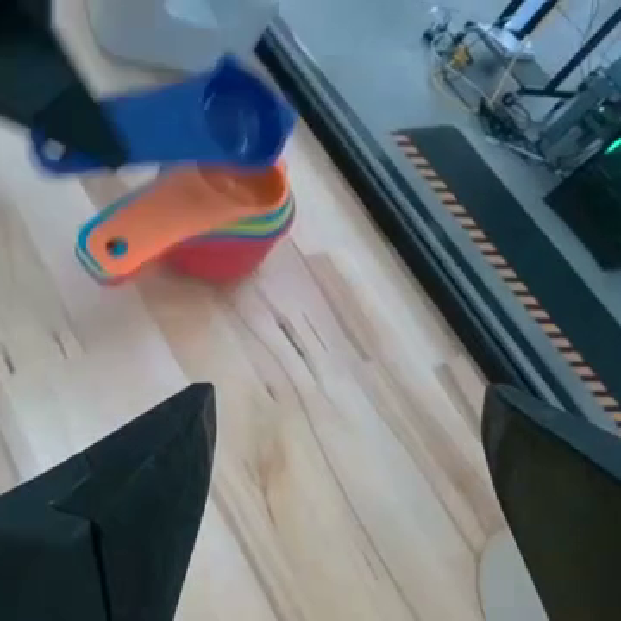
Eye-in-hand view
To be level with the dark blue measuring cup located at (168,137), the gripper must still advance 6.3 in.
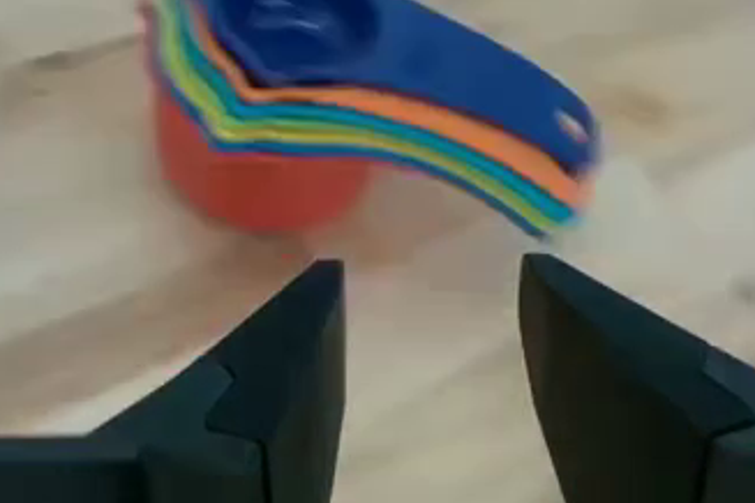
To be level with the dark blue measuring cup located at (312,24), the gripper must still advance 5.7 in.
